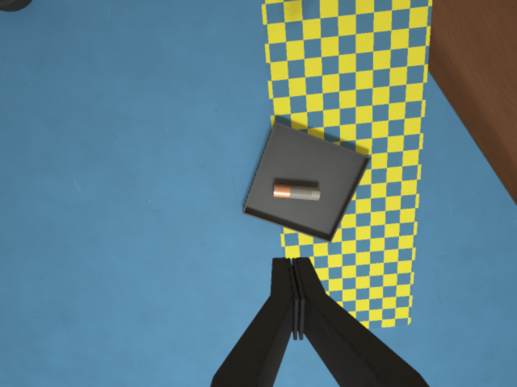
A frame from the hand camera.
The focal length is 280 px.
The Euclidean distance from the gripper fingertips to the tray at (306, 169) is 0.281 m.
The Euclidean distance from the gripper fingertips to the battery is 0.263 m.
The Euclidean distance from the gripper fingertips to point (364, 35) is 0.347 m.
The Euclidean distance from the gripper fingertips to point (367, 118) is 0.317 m.
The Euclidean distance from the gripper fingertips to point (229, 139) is 0.288 m.
